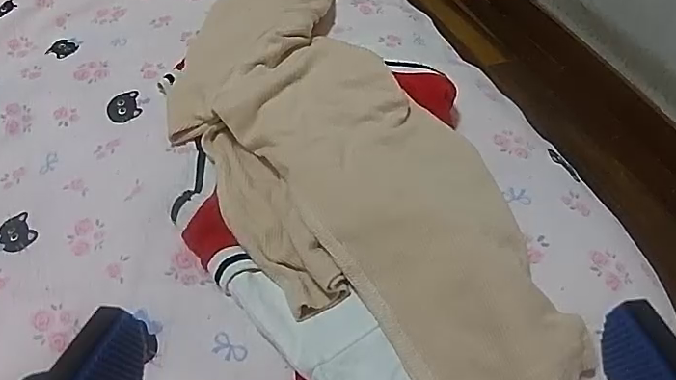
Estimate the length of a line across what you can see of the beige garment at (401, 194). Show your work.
Actual size: about 13.2 cm
Edge pixels: (281, 286), (468, 143)
Size in the image = sqrt((468 - 281)^2 + (286 - 143)^2) = 235 px
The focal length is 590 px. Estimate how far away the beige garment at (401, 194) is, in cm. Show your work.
Depth = focal length * actual size / size in the image = 590 * 13.2 / 235 = 33.1 cm
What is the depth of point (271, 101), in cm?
36.3
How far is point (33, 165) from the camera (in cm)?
36.4
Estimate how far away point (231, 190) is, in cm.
34.1
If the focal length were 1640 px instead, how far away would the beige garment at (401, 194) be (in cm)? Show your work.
Depth = focal length * actual size / size in the image = 1640 * 13.2 / 235 = 92.1 cm
